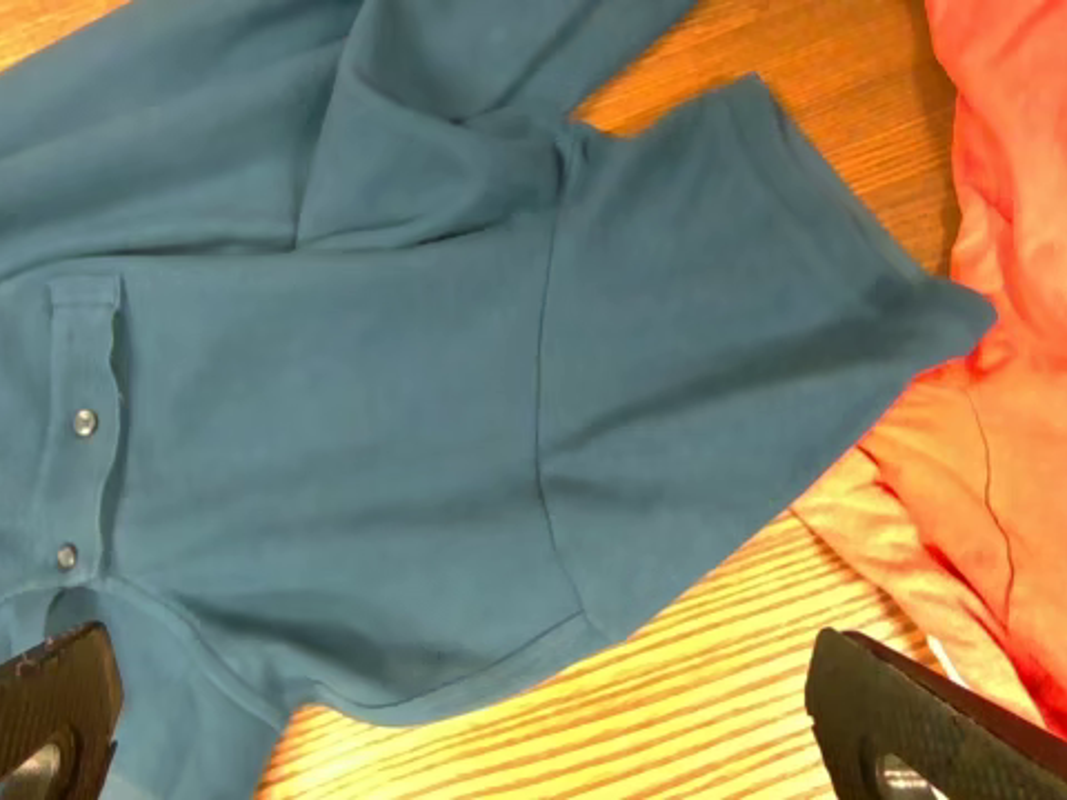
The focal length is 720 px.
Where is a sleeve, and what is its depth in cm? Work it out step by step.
Position in the image: (748, 318)
Endpoints: (564, 201), (806, 483)
Apparent size = sqrt((806 - 564)^2 + (483 - 201)^2) = 372 px
Physical size: about 15.9 cm
Distance from the camera = focal length * physical size / apparent size = 720 * 15.9 / 372 = 30.8 cm
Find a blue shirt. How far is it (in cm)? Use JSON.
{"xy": [314, 367], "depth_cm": 32.2}
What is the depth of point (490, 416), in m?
0.316
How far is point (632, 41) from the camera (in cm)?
34.2
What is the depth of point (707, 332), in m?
0.312
